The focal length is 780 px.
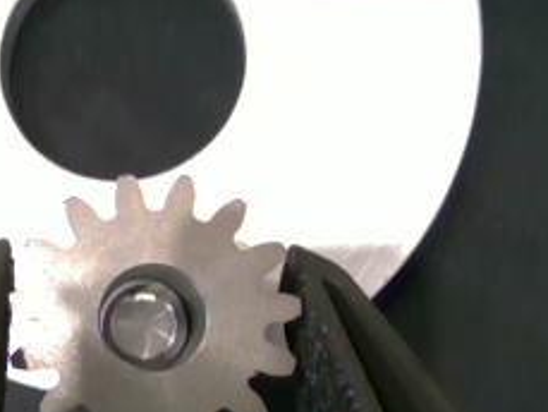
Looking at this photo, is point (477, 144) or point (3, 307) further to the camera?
point (477, 144)

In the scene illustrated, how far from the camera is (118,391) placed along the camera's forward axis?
0.339 ft

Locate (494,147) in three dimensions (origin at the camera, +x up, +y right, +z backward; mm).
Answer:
(11, 43, -174)

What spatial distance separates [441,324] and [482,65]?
2.10 inches

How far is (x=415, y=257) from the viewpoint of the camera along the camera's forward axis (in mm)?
169

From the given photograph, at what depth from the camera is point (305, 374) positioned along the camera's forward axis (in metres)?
0.116

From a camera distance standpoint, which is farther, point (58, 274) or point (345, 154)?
point (345, 154)

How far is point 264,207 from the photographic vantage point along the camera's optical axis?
0.160 m

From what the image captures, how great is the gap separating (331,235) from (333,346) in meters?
0.059

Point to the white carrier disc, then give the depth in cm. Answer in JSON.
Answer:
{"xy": [367, 128], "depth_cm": 16.4}

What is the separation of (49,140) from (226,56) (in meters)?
0.041

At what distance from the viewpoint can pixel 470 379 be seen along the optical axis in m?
0.167

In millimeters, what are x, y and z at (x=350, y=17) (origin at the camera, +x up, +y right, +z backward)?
(37, 14, -166)

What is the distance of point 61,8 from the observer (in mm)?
168

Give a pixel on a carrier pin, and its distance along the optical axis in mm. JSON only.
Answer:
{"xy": [149, 314], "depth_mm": 114}

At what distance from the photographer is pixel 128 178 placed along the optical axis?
11.0 centimetres

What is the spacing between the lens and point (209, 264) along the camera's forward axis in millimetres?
110
